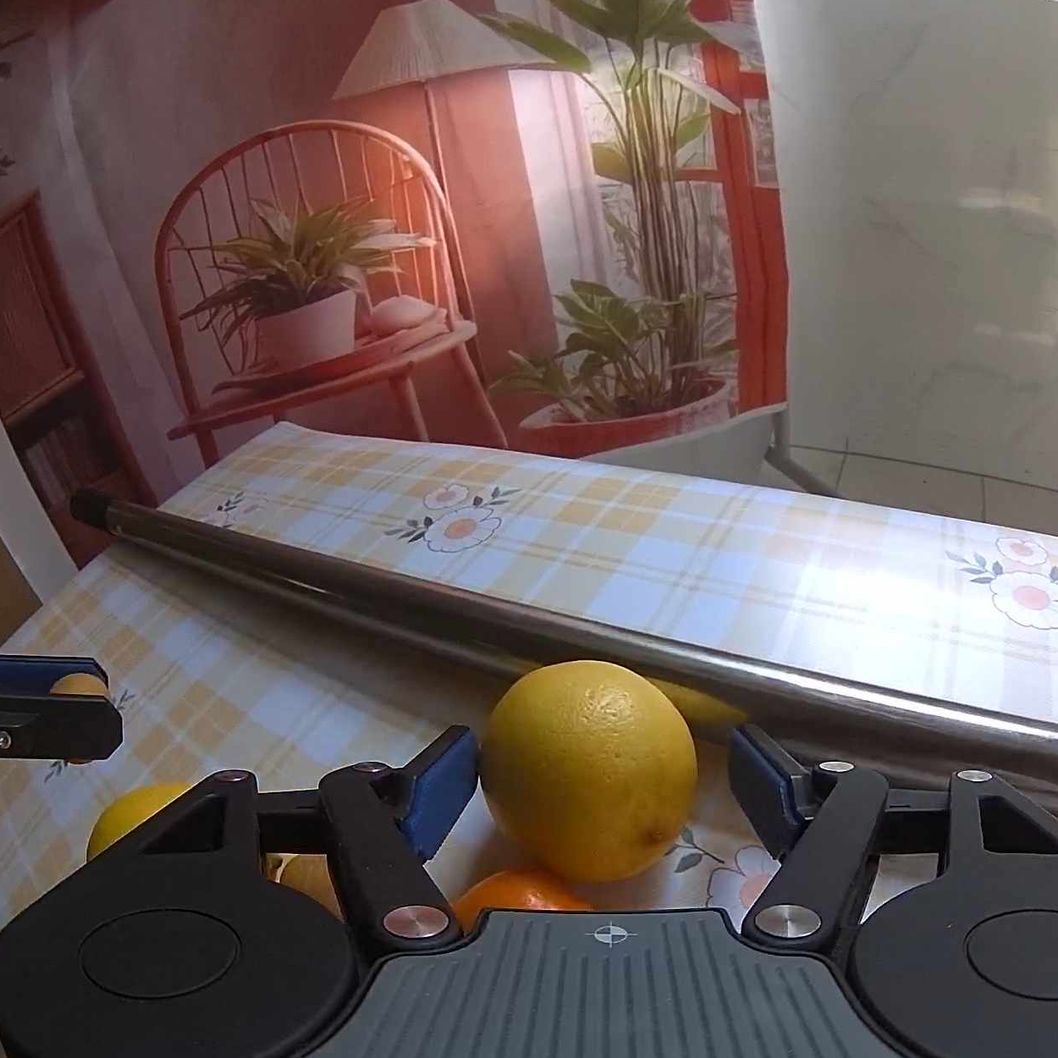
The physical width of the lemon @ (587,755) comes out to 47 mm.
The camera sees the lemon @ (587,755) at a depth of 119 mm.
